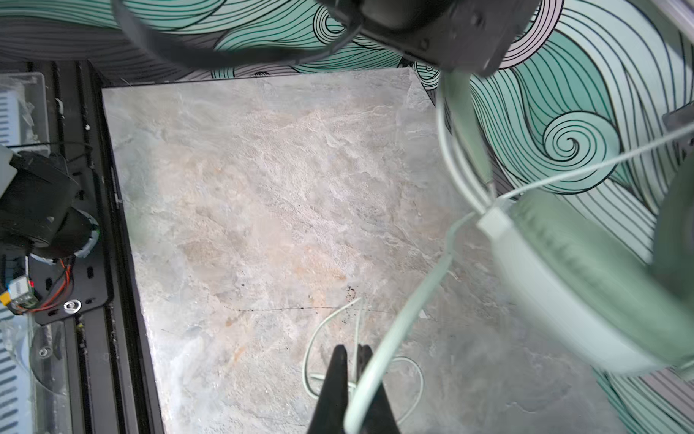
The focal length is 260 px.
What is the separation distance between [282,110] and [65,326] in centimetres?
45.9

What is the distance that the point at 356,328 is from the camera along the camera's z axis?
0.42 metres

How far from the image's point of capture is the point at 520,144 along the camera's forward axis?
1.849 ft

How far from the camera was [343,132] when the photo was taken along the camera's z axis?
1.891 feet

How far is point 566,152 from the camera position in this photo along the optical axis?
1.620 ft

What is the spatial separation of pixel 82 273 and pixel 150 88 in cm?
32.4

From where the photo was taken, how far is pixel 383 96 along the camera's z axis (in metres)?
0.66

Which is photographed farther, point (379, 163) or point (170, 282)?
point (379, 163)

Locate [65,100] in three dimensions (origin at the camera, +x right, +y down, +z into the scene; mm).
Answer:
(-464, -180, 428)

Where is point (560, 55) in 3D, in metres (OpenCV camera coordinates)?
(0.396, -0.281, 0.465)

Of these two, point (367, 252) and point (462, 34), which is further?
point (367, 252)

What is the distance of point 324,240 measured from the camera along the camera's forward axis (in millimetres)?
469

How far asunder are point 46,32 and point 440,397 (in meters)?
0.84

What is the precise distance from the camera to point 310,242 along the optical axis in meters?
0.46

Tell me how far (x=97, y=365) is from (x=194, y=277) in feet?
0.44

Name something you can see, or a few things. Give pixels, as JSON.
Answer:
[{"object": "white cable", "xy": [398, 331]}, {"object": "ear cup", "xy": [568, 287]}]

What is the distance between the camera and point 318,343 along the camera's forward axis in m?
0.40

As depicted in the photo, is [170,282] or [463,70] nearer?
[463,70]
